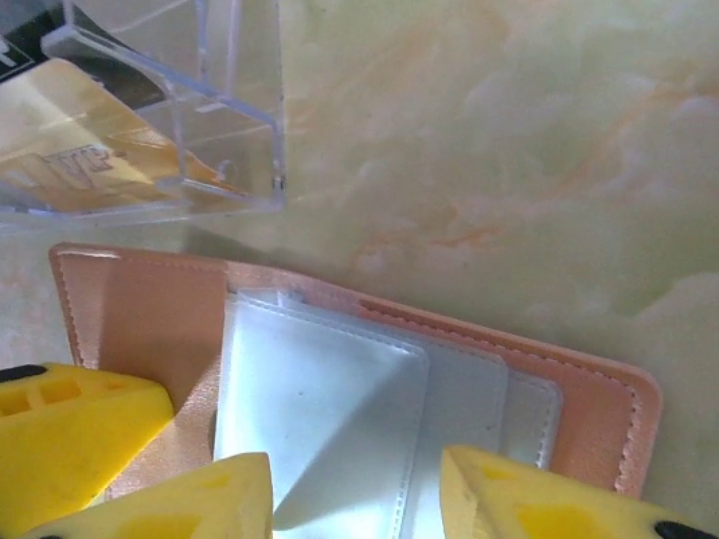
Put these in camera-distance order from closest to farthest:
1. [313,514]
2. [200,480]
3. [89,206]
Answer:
[200,480] < [313,514] < [89,206]

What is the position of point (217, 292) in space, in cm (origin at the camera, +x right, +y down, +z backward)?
(-3.9, 0.6, -14.2)

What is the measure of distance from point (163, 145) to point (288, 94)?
0.110ft

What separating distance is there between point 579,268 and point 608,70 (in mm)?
35

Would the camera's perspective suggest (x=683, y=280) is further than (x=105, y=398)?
No

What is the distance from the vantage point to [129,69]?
0.331 feet

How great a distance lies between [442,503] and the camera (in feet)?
0.299

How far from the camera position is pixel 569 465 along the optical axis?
96mm

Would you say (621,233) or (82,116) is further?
(82,116)

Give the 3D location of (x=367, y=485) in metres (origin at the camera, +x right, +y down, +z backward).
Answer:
(0.002, 0.048, -0.116)

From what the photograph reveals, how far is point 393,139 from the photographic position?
11.5 cm

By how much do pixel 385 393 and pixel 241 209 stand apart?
0.065m

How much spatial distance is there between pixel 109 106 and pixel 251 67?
41 mm

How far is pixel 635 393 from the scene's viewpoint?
91 millimetres

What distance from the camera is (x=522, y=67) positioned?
0.098 meters

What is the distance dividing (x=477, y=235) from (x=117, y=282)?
0.387 feet

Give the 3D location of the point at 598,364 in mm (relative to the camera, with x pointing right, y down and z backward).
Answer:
(43, 17, -94)

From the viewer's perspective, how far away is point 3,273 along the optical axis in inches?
9.03

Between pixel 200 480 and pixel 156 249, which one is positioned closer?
pixel 200 480

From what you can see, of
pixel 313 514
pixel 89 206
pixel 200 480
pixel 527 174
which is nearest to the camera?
pixel 200 480

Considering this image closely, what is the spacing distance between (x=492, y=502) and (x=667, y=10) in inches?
3.19

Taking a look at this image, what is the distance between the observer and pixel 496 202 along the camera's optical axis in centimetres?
10.3

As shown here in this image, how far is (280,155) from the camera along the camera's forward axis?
13.3cm
